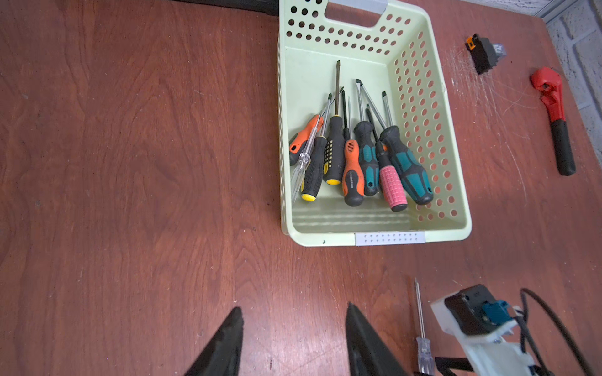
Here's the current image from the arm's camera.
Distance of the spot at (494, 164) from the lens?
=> The camera is 37.9cm from the spot at (494, 164).
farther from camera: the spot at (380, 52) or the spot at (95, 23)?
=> the spot at (380, 52)
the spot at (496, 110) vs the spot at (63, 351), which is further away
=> The spot at (496, 110) is the farther one.
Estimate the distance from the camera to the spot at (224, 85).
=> Depth: 29.5cm.
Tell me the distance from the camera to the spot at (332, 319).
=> It's about 25.8cm away.
